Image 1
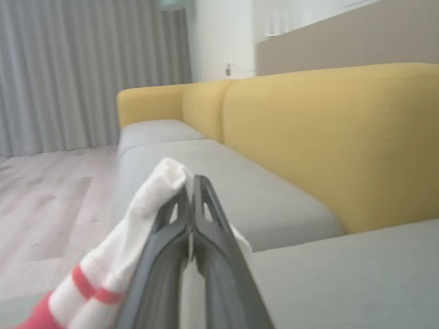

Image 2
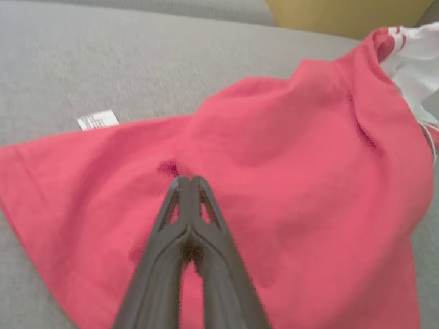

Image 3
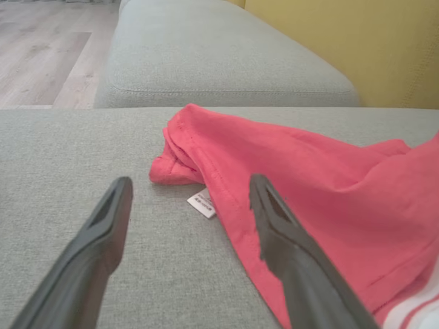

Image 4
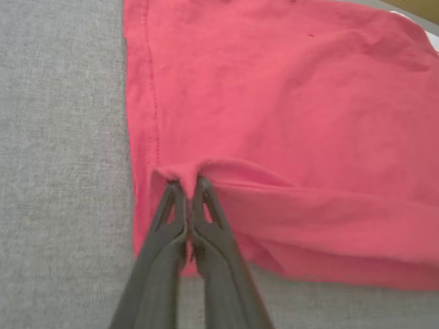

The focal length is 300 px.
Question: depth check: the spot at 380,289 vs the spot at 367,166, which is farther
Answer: Farther: the spot at 367,166

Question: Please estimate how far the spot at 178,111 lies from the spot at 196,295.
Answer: About 10 cm, straight-line.

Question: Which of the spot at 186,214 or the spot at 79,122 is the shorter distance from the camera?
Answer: The spot at 186,214 is nearer the lens.

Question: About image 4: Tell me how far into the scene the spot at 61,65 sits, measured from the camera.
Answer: The depth is 16 cm.

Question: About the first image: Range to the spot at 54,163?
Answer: About 293 cm.

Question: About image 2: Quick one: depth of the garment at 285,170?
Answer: Roughly 18 cm.

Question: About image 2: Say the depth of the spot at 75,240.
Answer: Close to 14 cm.

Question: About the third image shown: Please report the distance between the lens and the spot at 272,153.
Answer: I'd estimate 22 cm.

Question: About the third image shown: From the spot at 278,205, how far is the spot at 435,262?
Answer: Straight line: 17 cm.

